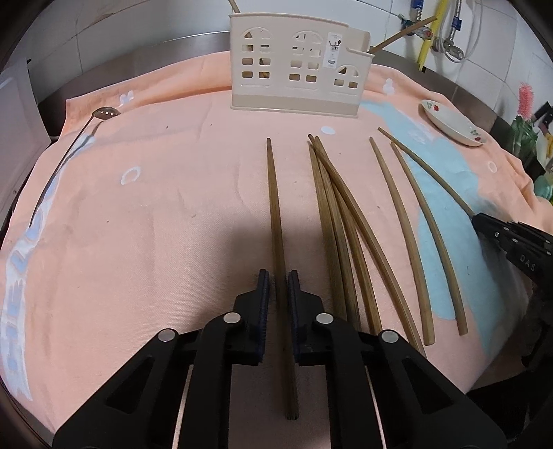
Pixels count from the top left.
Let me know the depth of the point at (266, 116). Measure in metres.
0.257 m

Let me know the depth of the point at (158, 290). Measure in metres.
0.115 m

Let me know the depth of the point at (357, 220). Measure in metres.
0.156 m

